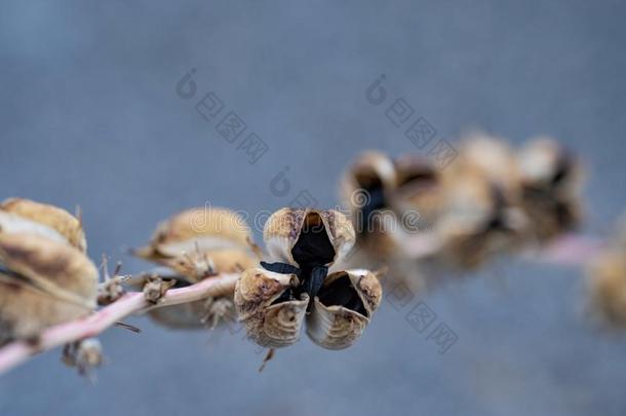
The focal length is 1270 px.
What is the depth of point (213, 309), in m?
0.220
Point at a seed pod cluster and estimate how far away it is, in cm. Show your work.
Pixel: (464, 199)
Endpoints: (349, 210), (579, 189)
Apparent span = sqrt((579 - 349)^2 + (210 - 189)^2) = 231 px
Actual span ≈ 5.0 cm
Depth = focal length * actual span / apparent span = 1270 * 5.0 / 231 = 27.5 cm
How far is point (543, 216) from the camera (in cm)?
29.4
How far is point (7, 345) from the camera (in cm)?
18.7
